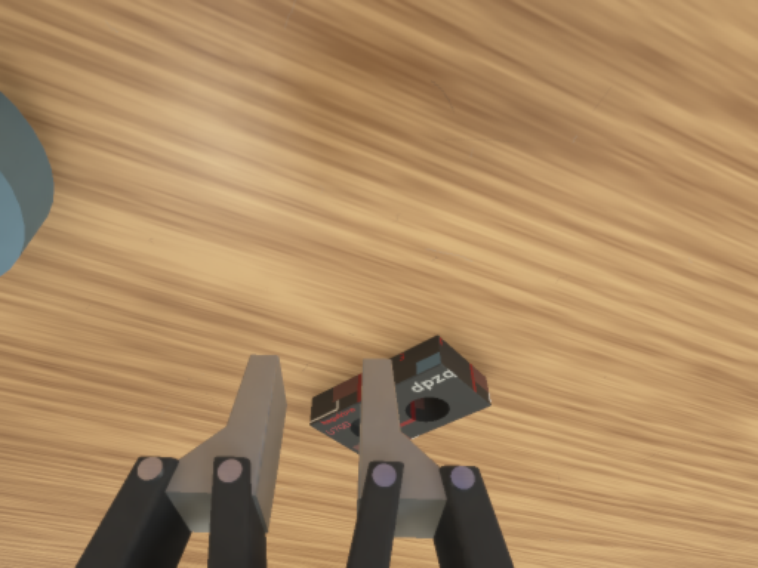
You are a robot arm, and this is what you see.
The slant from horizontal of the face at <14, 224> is 0 deg.
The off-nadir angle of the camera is 44 deg.
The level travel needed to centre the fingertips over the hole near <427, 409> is 8.3 cm.
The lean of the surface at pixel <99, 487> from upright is 90 deg.
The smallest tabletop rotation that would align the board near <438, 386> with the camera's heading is 52 deg.
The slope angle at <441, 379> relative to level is 1 deg.
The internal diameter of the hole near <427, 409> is 1.8 cm.
